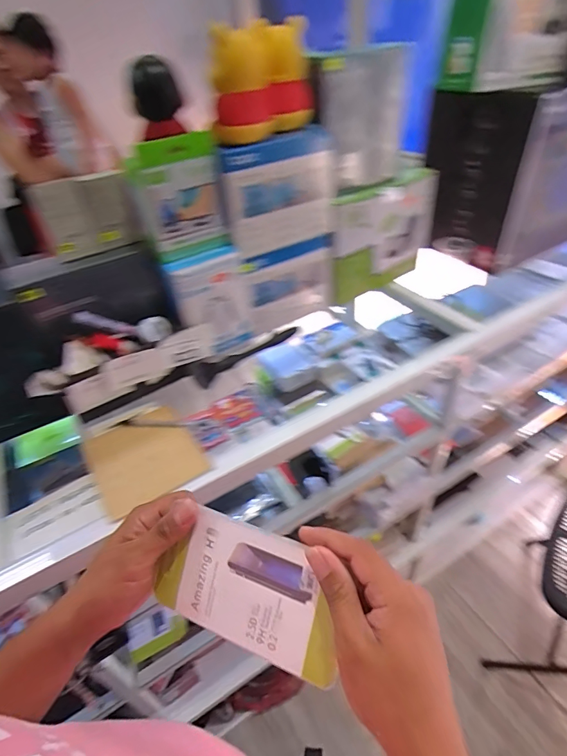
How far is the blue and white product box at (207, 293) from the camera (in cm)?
67.9
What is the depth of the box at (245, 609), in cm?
32.2
